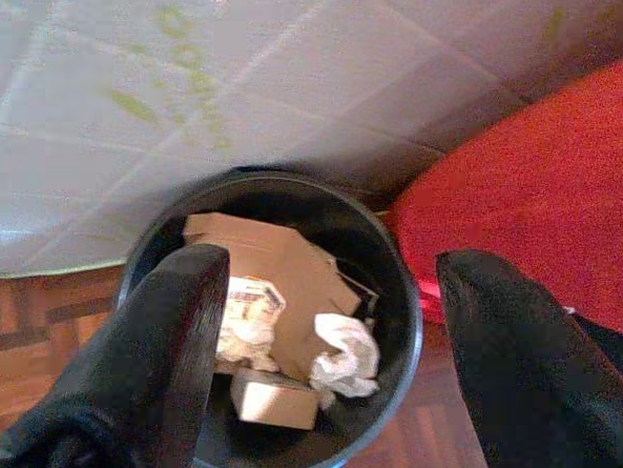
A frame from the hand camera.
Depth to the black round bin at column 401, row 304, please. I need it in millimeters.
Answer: around 432 mm
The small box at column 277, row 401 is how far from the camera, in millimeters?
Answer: around 455 mm
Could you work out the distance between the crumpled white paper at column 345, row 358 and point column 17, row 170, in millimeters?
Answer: around 343 mm
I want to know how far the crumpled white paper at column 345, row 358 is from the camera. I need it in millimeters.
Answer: around 449 mm
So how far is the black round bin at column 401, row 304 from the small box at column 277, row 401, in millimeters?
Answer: around 170 mm
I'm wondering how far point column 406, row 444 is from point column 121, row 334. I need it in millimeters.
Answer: around 699 mm
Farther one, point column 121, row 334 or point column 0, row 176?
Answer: point column 0, row 176
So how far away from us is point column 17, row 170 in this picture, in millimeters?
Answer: around 332 mm
